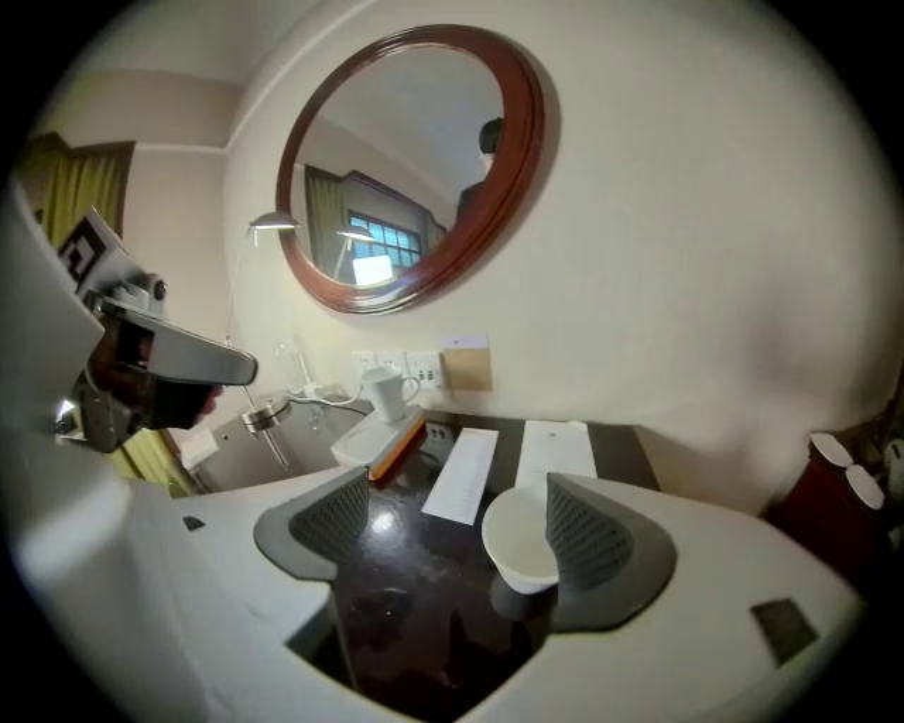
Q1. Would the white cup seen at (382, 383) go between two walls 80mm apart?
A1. No

